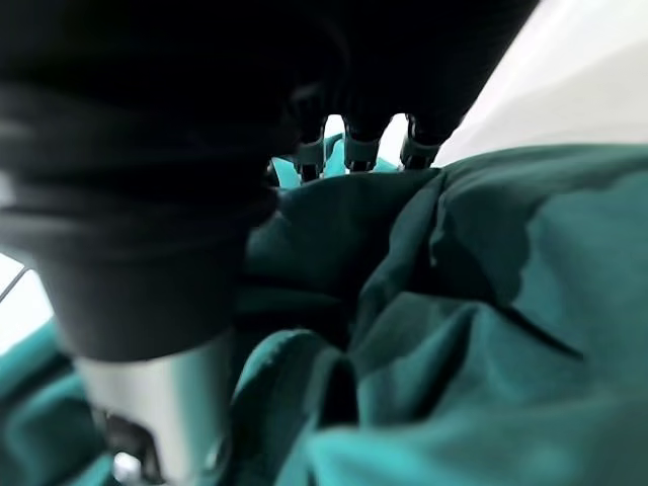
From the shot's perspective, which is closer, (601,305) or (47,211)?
(47,211)

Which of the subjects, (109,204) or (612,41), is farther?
(612,41)

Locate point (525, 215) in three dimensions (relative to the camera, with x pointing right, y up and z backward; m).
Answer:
(0.071, 0.013, -0.103)

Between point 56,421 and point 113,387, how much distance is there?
4.8 centimetres

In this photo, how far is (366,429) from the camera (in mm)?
74

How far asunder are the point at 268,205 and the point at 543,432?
3.09 inches

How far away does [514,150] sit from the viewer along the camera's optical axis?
126mm

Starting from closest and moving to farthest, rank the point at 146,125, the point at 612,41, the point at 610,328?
the point at 146,125, the point at 610,328, the point at 612,41

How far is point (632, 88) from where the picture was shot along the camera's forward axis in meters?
0.183

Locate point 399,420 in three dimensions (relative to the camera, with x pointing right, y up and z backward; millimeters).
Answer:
(21, -42, -77)

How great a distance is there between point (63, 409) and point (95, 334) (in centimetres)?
5.5

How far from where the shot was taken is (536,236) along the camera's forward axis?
0.099 meters

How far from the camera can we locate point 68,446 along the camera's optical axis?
0.300ft

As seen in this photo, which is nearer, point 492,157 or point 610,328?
point 610,328

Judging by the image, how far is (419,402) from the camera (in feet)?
0.257

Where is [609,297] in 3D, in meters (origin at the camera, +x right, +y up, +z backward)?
(0.080, -0.012, -0.083)

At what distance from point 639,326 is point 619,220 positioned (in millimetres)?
36

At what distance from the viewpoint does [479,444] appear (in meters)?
0.067

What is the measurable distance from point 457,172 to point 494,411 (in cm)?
8.7

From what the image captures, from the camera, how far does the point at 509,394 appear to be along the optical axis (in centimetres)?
7.6

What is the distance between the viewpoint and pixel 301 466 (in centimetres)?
7.6

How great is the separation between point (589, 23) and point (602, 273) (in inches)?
8.73

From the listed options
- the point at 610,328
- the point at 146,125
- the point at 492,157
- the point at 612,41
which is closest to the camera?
the point at 146,125
